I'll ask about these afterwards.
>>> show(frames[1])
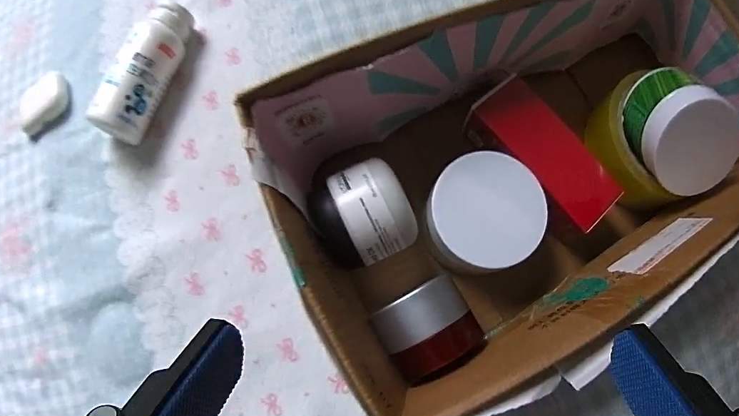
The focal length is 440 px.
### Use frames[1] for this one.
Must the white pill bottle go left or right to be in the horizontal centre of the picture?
Right

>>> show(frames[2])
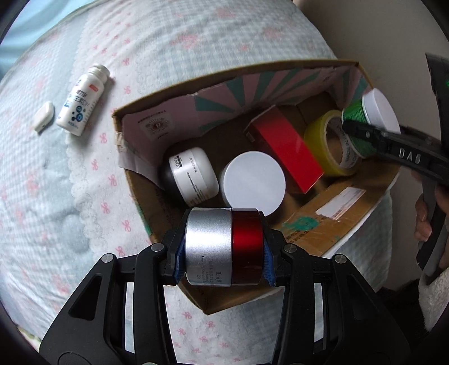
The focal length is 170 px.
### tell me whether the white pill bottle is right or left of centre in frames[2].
Left

